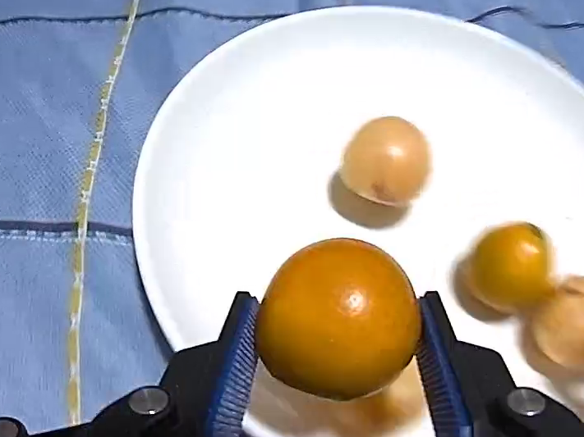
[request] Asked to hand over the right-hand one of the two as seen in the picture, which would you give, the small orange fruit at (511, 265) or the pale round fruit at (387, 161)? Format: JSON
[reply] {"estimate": "the small orange fruit"}
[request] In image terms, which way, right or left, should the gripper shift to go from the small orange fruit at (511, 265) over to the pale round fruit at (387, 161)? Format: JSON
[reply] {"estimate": "left"}
